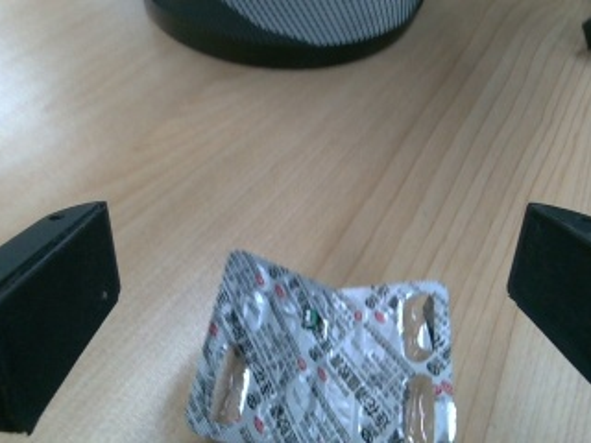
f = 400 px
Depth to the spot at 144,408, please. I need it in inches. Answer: About 5.1 in
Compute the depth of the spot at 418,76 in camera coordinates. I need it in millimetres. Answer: About 234 mm
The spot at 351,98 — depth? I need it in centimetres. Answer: About 21.9 cm
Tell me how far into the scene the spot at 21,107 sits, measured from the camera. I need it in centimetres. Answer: About 19.8 cm
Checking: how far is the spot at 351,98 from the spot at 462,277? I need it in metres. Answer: About 0.112 m
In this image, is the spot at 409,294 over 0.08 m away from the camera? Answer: Yes
